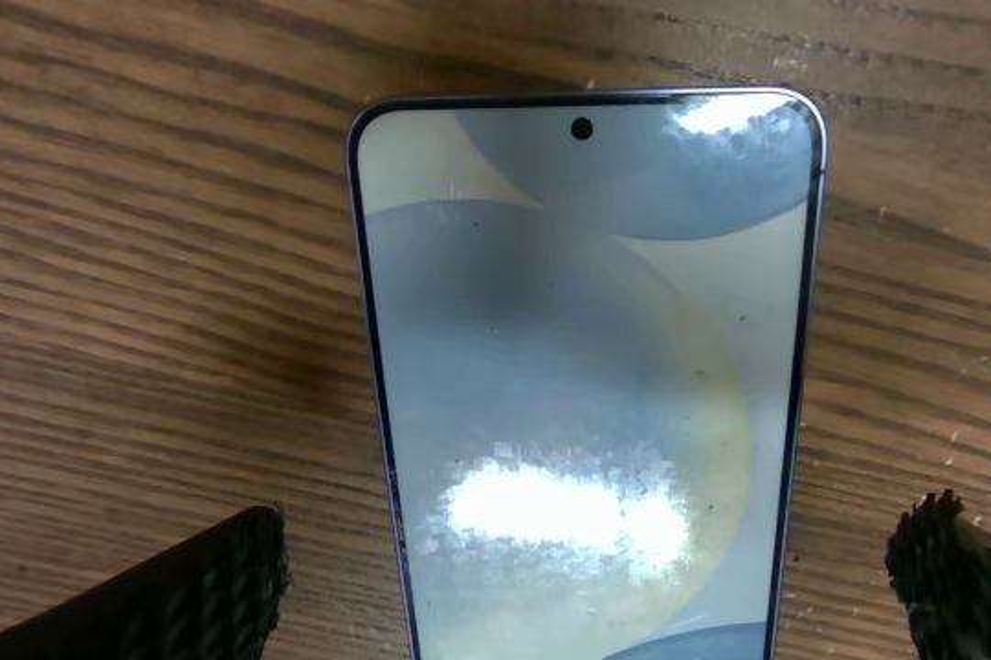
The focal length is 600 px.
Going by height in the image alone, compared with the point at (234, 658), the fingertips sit higher.
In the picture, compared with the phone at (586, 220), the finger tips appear lower.
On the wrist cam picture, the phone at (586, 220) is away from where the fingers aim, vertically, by 4.3 cm up.
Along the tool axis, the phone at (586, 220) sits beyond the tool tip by 3.2 cm.
